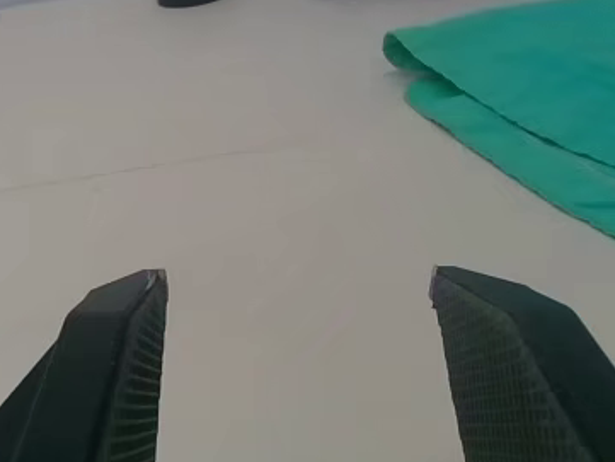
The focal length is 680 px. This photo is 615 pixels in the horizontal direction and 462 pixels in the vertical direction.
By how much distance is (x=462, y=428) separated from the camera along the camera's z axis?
93 millimetres

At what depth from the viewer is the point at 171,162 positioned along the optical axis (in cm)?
31.0

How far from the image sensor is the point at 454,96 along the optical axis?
0.332 meters

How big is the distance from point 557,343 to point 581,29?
1.103 ft

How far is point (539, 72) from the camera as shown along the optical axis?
0.334m

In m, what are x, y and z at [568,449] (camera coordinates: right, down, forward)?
(0.024, 0.020, 0.064)

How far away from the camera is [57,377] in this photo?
2.68 inches

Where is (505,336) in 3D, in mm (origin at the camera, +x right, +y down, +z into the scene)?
(22, 12, 78)

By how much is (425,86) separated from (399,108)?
0.024 metres

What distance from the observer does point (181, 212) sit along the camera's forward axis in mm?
271

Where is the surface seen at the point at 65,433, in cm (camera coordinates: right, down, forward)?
(-2.3, 1.9, 6.2)

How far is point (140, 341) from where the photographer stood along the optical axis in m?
0.077

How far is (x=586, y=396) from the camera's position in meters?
0.067

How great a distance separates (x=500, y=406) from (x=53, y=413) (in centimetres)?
4.9

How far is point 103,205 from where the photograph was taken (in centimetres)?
28.2
